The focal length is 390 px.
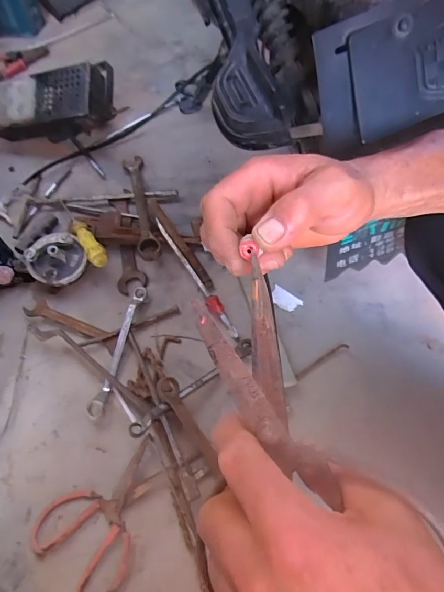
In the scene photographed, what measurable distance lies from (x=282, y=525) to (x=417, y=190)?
246 millimetres

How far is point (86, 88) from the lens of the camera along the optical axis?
756mm

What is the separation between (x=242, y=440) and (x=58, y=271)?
1.859ft

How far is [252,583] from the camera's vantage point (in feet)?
0.508

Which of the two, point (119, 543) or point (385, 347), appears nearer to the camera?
point (119, 543)

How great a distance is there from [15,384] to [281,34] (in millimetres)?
653

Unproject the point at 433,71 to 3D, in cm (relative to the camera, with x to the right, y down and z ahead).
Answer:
(16.8, -17.8, 30.6)

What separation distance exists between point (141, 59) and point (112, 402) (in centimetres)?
87.6

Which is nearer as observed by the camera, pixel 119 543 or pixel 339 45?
pixel 339 45

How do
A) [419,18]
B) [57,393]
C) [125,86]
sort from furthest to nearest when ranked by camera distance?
[125,86] → [57,393] → [419,18]

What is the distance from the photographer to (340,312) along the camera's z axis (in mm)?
648

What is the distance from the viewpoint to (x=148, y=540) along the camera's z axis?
52.8 centimetres

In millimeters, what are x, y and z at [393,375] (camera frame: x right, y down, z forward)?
(271, 125, 608)

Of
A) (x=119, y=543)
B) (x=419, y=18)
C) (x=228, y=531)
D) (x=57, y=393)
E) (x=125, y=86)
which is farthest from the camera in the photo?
(x=125, y=86)

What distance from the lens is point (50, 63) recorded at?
1.009 m

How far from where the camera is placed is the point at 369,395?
1.967 feet

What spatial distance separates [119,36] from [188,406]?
1004mm

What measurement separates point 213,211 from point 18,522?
1.829ft

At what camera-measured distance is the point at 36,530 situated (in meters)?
0.528

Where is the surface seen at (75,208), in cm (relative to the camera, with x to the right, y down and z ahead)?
(-29.3, -17.4, 76.8)

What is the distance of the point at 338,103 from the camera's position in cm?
32.4

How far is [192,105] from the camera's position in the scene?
87.5 centimetres
